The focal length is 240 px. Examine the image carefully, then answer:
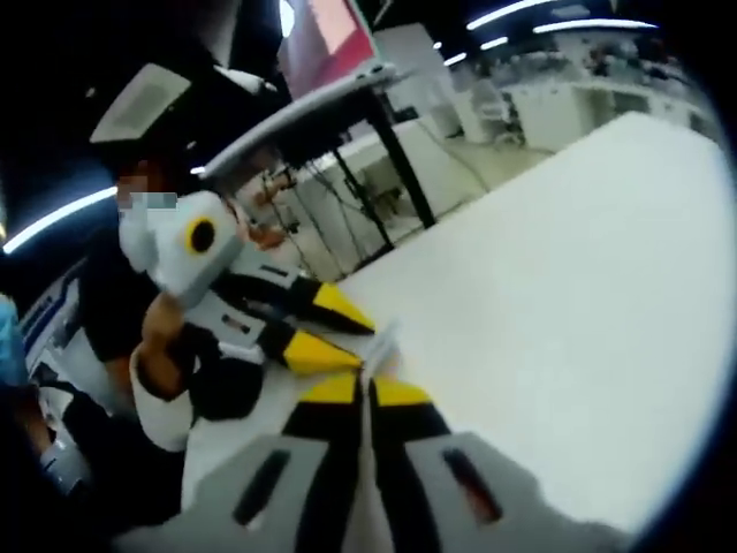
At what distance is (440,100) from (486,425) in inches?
168.21

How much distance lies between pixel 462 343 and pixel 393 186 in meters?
1.956

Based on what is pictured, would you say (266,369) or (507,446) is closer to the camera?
(507,446)

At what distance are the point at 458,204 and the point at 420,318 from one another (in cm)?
194.4

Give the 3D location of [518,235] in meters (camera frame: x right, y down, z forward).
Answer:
(0.128, -0.032, 0.173)

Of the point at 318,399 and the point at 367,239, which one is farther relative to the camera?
the point at 367,239

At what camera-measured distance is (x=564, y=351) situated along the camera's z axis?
0.090 metres

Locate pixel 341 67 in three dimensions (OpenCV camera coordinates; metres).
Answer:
(-0.038, -0.311, 0.265)

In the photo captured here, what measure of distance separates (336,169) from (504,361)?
1.513m

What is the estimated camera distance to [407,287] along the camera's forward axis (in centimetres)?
19.8

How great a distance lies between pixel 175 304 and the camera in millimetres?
141

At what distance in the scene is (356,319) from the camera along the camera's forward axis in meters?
0.171

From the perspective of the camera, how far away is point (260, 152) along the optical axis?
218 millimetres

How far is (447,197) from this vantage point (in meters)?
1.805

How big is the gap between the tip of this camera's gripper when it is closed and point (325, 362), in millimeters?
40

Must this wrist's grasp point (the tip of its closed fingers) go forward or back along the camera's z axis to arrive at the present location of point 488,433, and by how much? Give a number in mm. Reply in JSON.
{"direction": "back", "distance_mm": 44}

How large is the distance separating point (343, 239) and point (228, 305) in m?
1.522

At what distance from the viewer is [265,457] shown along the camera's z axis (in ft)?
0.158

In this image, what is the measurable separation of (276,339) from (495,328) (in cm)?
13.6

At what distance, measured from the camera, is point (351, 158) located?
1.446 metres

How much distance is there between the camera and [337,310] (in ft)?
0.563

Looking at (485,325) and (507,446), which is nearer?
(507,446)

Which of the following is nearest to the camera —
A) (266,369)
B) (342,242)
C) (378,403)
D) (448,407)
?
(378,403)

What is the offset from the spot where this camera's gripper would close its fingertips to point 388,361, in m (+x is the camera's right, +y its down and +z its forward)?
(0.003, 0.002, 0.021)

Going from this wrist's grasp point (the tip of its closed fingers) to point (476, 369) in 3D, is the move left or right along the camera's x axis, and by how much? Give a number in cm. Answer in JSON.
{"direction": "right", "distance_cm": 4.8}

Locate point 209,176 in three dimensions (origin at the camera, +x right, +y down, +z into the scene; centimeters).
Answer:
(-14.0, -8.6, 16.9)

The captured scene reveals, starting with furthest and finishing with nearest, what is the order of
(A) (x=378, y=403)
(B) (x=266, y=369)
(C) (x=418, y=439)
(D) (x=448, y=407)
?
1. (B) (x=266, y=369)
2. (D) (x=448, y=407)
3. (A) (x=378, y=403)
4. (C) (x=418, y=439)
